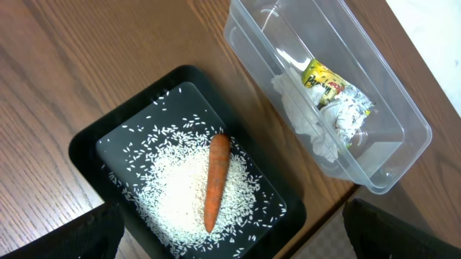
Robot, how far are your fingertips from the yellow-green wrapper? Approximately 310 millimeters.
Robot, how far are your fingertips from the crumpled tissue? Approximately 246 millimeters.
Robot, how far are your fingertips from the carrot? Approximately 218 millimeters.
